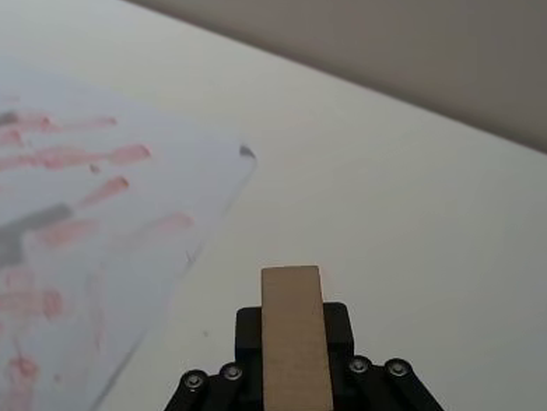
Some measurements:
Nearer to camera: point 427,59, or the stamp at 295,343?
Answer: The stamp at 295,343
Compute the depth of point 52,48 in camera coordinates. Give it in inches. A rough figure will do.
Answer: 15 inches
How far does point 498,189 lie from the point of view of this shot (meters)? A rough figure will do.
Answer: 0.33 meters
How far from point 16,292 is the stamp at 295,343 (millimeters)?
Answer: 161 millimeters
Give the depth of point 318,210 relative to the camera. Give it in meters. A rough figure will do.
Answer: 0.30 meters
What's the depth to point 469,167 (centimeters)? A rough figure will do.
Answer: 34 centimeters
